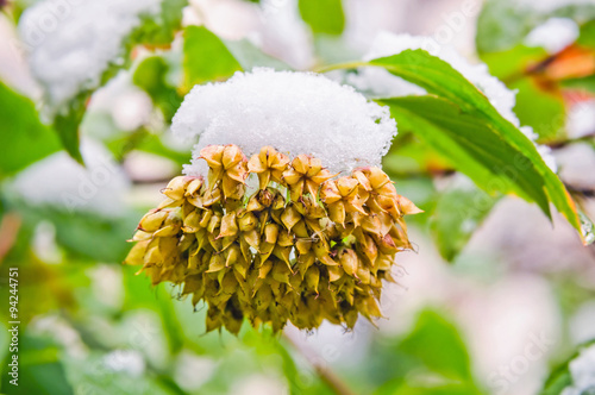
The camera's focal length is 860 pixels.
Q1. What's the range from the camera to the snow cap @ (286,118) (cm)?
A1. 14.1 centimeters

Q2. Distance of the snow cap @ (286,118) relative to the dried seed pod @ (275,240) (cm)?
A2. 2.1 centimeters

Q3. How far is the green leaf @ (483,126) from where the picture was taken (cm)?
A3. 14.9 centimeters

